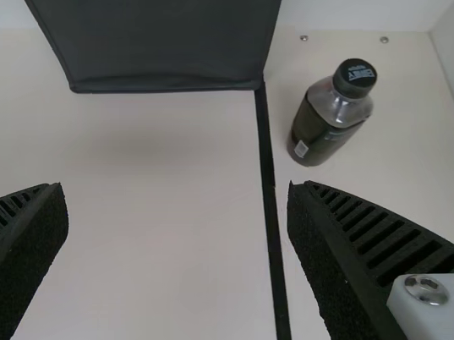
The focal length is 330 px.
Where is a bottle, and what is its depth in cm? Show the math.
Location: (336, 106)
Edge pixels: (309, 88), (353, 133)
Size in the image = sqrt((353 - 309)**2 + (133 - 88)**2) = 63 px
Actual size ~ 7.3 cm
Distance = focal length * actual size / size in the image = 330 * 7.3 / 63 = 38.2 cm
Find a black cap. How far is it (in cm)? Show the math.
Location: (355, 77)
Edge pixels: (343, 95), (366, 62)
Size in the image = sqrt((366 - 343)**2 + (95 - 62)**2) = 40 px
Actual size ~ 4.0 cm
Distance = focal length * actual size / size in the image = 330 * 4.0 / 40 = 33.0 cm
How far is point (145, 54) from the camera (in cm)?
44.3
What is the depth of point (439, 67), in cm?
55.4
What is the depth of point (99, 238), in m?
0.423
